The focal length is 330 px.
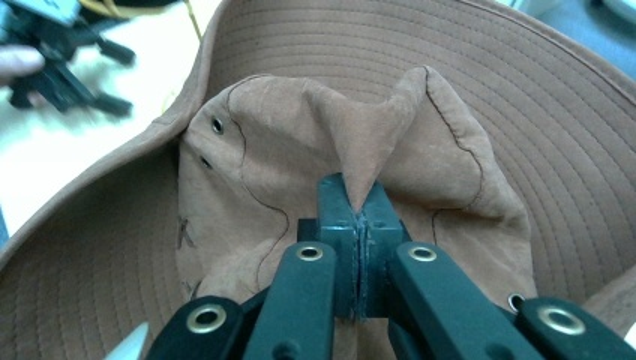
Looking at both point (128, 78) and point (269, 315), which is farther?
point (128, 78)

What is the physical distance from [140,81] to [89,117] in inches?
3.19

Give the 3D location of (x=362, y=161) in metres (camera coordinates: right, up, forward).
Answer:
(0.013, 0.006, 0.098)

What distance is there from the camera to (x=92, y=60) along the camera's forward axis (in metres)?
0.46

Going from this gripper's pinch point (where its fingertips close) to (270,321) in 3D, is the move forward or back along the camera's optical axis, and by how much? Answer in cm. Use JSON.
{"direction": "back", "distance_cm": 6.0}

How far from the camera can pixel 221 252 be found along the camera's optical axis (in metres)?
0.16

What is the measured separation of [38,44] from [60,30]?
0.083 ft

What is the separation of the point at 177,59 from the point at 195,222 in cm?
39.9

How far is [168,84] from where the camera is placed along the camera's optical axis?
0.45m

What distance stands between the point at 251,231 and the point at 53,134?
39.1 centimetres

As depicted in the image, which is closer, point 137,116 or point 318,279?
point 318,279

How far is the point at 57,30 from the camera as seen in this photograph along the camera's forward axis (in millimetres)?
334

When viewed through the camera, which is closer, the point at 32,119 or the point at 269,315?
the point at 269,315

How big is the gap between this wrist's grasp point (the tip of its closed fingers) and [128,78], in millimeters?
458

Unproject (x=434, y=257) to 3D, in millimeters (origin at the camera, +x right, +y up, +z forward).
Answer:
(25, -17, 70)

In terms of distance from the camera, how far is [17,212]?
1.140 feet

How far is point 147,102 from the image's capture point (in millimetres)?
429

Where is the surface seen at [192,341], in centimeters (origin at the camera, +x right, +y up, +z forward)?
(-2.0, -2.6, 5.2)

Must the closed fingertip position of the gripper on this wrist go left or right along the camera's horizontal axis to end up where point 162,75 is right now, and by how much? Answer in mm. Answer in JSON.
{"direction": "left", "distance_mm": 226}

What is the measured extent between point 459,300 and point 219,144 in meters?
0.12

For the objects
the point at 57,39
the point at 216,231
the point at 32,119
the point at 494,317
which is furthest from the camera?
the point at 32,119

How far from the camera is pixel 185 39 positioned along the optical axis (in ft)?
1.63

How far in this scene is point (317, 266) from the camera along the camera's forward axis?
0.07 meters

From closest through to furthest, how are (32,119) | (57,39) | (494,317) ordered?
(494,317), (57,39), (32,119)

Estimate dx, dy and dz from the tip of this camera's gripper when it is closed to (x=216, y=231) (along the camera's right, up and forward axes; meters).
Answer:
(-0.058, -0.019, 0.045)

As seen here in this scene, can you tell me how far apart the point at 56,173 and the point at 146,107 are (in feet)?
0.42

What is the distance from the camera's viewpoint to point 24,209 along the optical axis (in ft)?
1.15
